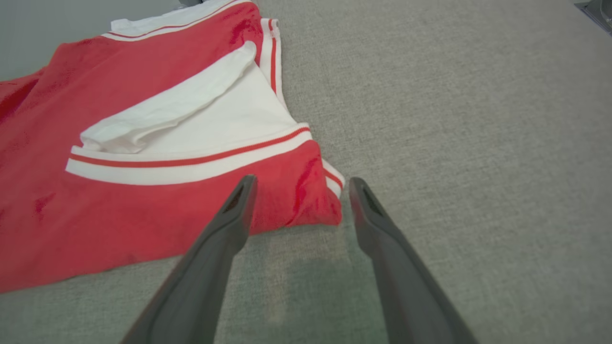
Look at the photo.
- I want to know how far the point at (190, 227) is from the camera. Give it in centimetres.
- roughly 12.8 centimetres
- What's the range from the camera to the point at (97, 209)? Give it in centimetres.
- roughly 13.3 centimetres
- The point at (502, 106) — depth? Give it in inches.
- roughly 5.6 inches
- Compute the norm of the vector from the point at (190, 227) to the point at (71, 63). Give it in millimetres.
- roughly 219 millimetres
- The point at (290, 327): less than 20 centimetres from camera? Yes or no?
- yes
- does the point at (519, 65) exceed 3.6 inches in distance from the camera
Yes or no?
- yes
